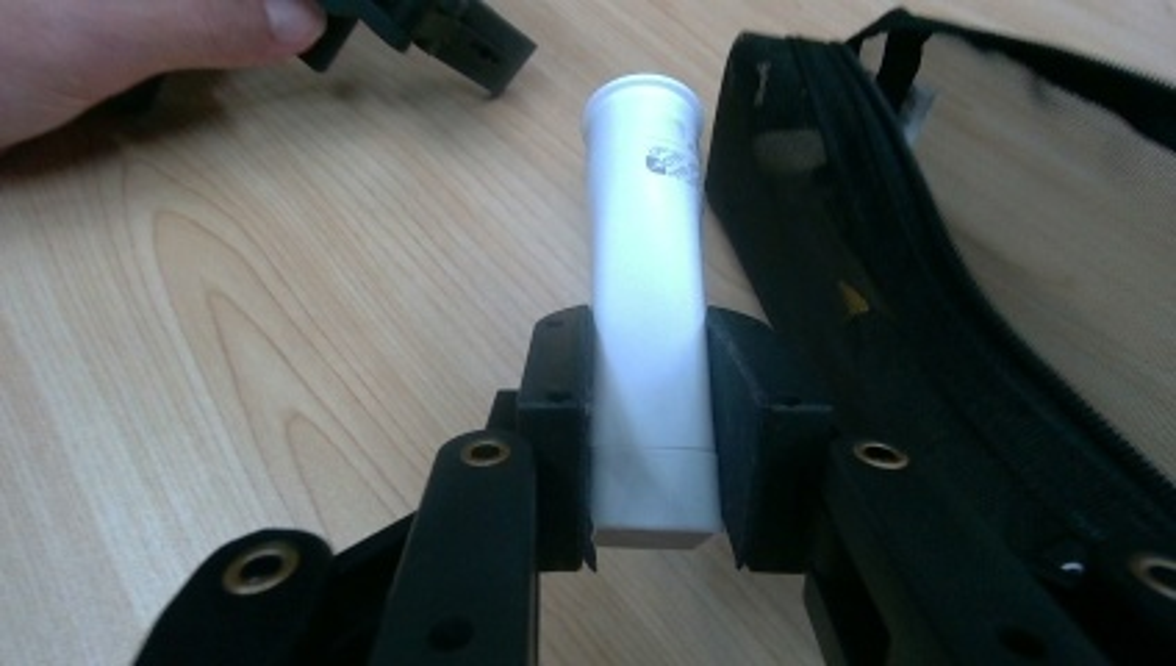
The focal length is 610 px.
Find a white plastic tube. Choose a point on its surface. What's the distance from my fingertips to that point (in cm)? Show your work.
Where the fingertips would meet: at (634, 367), depth ≈ 11.2 cm
White plastic tube: at (655, 464), depth ≈ 9.1 cm
Ahead = object depth − fingertip depth = 9.1 − 11.2 = -2.1 cm
Right of the fingertips ≈ 0.2 cm
Down from the fingertips ≈ 1.3 cm
Total distance = √(ahead² + right² + down²) = √((-2.1)² + 0.2² + 1.3²) = 2.5 cm
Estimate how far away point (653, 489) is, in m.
0.09
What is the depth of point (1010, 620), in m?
0.05
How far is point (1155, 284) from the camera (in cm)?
20.9
